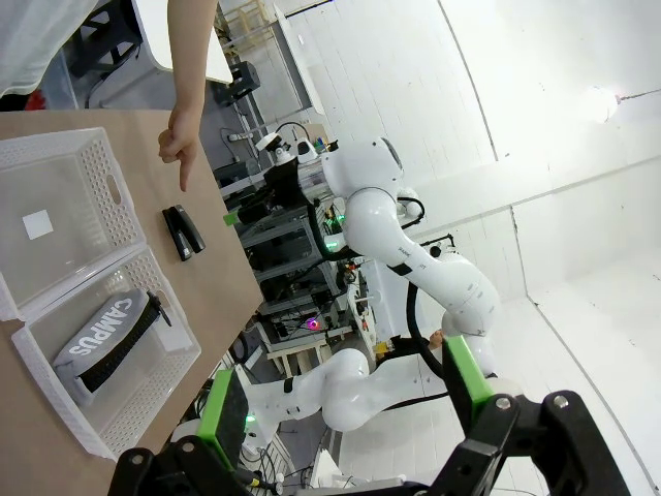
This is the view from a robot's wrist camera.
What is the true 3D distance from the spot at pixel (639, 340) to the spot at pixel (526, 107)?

2.65 meters

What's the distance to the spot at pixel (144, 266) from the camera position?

0.57 meters

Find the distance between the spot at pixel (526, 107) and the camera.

3.43 meters

